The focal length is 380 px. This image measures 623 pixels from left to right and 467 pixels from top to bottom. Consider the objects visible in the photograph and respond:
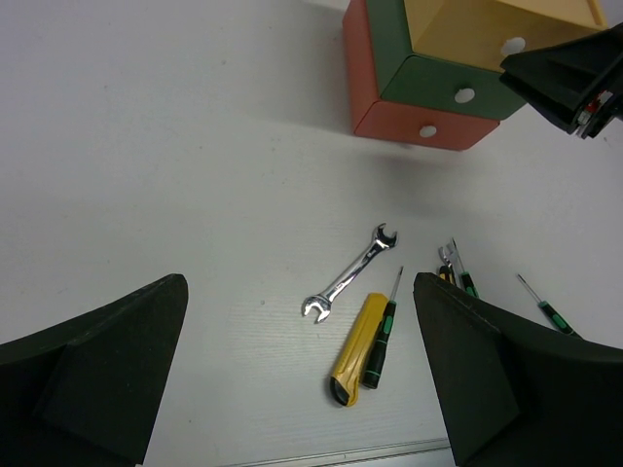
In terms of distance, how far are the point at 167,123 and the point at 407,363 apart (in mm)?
375

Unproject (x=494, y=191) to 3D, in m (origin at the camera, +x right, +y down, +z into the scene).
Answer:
(0.261, -0.069, 0.546)

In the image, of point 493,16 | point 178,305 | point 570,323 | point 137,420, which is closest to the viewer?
point 137,420

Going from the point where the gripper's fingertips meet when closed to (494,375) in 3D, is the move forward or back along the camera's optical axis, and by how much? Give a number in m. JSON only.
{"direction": "back", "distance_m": 0.065}

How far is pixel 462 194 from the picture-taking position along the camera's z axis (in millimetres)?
524

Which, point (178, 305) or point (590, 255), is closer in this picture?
point (178, 305)

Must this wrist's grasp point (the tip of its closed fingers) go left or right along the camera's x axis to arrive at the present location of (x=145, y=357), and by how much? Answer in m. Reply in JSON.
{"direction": "left", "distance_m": 0.045}

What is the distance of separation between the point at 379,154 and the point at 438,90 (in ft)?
0.357

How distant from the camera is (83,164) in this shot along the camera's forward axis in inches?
14.81

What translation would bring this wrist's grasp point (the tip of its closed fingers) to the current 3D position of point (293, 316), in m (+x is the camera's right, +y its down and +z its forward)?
(-0.015, 0.064, 0.244)

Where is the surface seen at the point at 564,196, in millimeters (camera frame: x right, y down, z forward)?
(392, -67, 590)

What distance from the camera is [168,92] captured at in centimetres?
43.3

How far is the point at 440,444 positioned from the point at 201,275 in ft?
1.000

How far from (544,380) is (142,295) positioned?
0.107 meters

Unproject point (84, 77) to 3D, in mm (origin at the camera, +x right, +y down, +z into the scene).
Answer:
(-249, -175, 406)

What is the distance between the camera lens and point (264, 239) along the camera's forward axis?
0.411 m

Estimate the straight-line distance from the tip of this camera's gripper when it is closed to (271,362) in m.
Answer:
0.248

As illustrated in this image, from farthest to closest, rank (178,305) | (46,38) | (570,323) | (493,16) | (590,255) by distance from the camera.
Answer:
(590,255) > (570,323) > (46,38) > (493,16) > (178,305)

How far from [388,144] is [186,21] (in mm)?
301

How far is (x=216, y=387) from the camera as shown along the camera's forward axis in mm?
349

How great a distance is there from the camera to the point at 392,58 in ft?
1.326

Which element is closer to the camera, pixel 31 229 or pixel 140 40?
pixel 31 229

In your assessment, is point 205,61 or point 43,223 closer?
point 43,223

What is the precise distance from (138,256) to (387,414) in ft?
0.974

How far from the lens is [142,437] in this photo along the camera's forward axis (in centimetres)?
11.3

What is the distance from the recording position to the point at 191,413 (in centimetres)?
33.6

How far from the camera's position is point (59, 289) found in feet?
1.098
